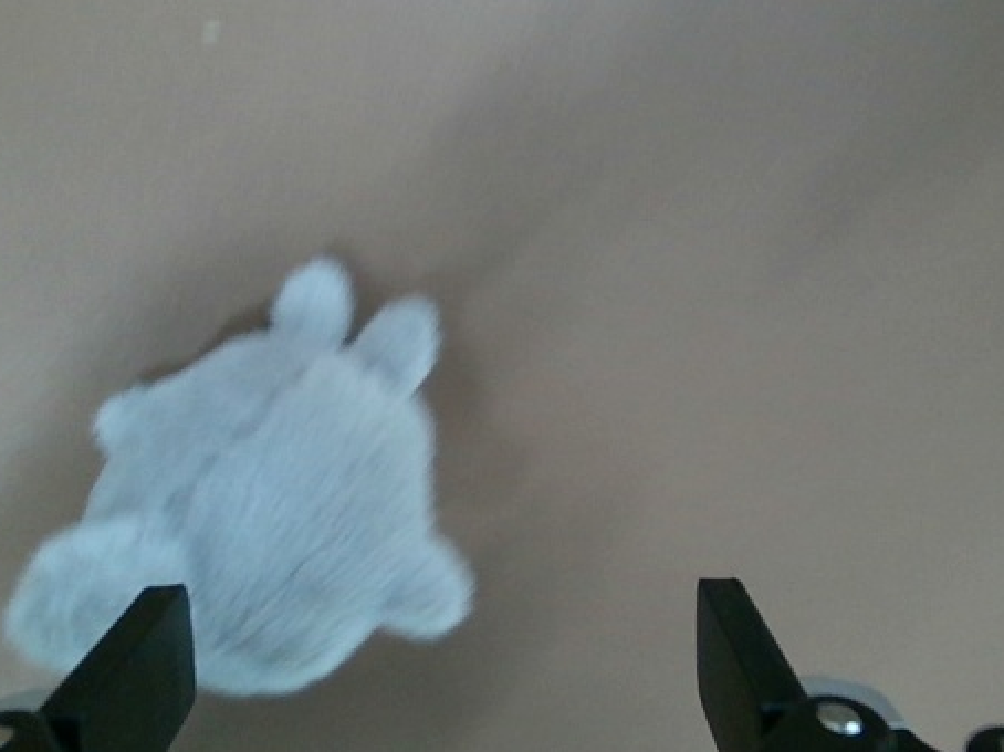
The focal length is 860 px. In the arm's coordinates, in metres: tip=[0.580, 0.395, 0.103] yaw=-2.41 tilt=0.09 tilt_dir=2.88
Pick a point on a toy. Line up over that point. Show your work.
Toy: pixel (264, 485)
Where the gripper would land: (447, 411)
Offset right in the picture ~ -0.047 m
Offset up in the picture ~ -0.001 m
Picture right, in the arm's axes = (cos(yaw), sin(yaw)) = (cos(-2.41), sin(-2.41)) = (-0.744, -0.668)
Picture up, in the arm's axes = (-sin(yaw), cos(yaw)) = (0.668, -0.744)
Move = offset right * picture right + offset up * picture up = -0.047 * (-0.744, -0.668) + (-0.001) * (0.668, -0.744) = (0.034, 0.032) m
Target = tip + move = (0.580, 0.395) + (0.034, 0.032) = (0.614, 0.427) m
Length of the move = sqrt(0.034**2 + 0.032**2) = 0.047 m
Lined up already (within 0.02 m)? 0.047 >= 0.02, so no
